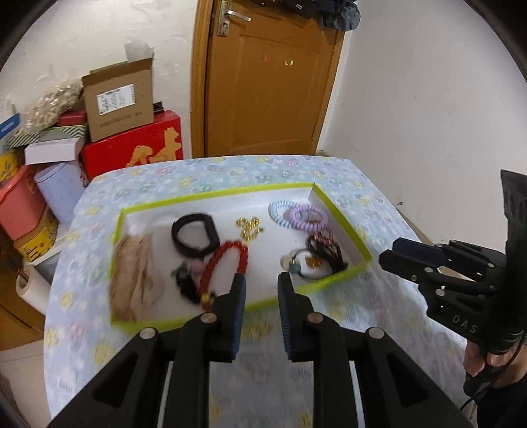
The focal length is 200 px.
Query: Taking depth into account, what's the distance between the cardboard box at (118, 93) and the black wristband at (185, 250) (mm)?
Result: 631mm or so.
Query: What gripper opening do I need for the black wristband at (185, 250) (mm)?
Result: It measures about 51mm.
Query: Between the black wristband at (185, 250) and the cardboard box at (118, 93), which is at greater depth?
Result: It's the cardboard box.
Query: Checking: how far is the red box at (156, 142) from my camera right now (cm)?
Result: I'd estimate 63.2cm.
